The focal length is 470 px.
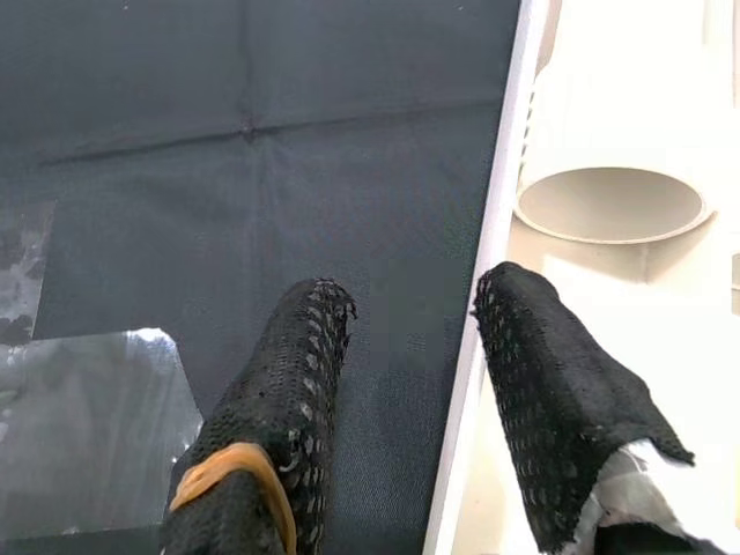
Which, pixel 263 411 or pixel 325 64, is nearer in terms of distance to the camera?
pixel 263 411

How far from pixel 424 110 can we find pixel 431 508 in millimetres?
135

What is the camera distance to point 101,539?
129mm

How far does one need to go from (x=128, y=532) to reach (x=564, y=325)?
0.428ft

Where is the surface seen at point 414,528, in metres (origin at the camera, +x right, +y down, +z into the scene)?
(0.011, 0.069, 0.125)

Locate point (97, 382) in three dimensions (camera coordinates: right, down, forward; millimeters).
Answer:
(-87, 35, 146)

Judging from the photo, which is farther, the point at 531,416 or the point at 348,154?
the point at 348,154

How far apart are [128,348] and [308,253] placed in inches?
2.60

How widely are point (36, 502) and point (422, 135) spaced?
0.169m

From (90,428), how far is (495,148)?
0.527ft

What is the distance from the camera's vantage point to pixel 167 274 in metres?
0.160

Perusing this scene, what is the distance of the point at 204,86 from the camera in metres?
0.183

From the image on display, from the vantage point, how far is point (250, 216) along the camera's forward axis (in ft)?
0.545

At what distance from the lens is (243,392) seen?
0.063 metres

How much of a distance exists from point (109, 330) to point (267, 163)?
0.259 ft

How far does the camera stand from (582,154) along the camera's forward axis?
0.138 metres

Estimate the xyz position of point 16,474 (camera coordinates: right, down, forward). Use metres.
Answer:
(-0.104, 0.059, 0.135)

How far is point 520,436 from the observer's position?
71 mm

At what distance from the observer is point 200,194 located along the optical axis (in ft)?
0.558

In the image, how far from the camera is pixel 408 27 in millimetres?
188

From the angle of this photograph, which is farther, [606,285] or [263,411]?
[606,285]
